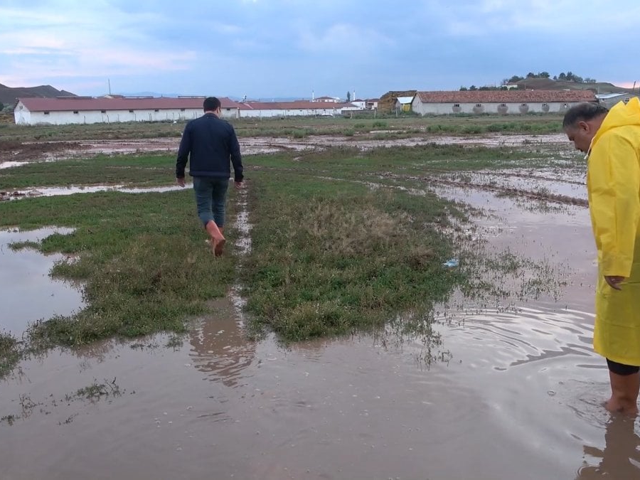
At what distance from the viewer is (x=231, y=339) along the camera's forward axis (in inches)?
199

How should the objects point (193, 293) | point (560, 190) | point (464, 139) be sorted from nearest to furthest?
point (193, 293), point (560, 190), point (464, 139)

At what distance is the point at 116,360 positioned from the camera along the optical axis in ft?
15.5

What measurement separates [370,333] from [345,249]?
2.27 m

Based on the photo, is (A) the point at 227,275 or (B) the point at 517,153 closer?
(A) the point at 227,275

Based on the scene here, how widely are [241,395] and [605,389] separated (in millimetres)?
2524

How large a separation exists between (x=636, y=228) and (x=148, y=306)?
170 inches

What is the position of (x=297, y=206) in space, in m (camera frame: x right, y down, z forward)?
(-0.39, -0.59, 10.42)

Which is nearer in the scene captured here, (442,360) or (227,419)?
(227,419)

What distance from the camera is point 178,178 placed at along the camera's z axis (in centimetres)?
766

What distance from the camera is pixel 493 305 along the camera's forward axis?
18.8ft

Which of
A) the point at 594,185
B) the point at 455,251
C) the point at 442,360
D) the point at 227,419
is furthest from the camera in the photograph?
the point at 455,251

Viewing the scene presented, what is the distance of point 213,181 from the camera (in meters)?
7.60

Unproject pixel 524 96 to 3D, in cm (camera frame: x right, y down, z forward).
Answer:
(2757, -1938, 7733)

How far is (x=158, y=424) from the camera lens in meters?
3.72

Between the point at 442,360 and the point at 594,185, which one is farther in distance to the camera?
the point at 442,360

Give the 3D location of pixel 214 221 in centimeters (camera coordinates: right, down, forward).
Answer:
(-138, -24, 781)

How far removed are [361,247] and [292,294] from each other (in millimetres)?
1697

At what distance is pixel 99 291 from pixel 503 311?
4.07 metres

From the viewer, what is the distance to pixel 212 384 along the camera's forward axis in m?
4.26

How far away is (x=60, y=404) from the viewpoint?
4.02 meters

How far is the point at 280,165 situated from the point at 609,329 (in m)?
16.7

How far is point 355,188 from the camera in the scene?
42.6 feet
